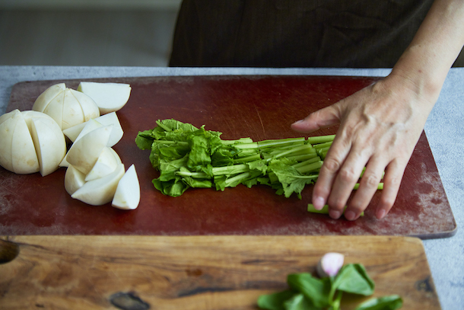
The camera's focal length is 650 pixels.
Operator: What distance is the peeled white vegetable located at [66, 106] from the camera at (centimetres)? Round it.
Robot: Roughly 76 centimetres.
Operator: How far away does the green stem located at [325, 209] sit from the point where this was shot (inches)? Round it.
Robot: Roughly 27 inches.
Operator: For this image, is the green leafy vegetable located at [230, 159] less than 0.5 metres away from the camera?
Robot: Nope.
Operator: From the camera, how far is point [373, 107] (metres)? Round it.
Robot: Roughly 0.69 metres.
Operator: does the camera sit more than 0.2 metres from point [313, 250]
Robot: Yep.
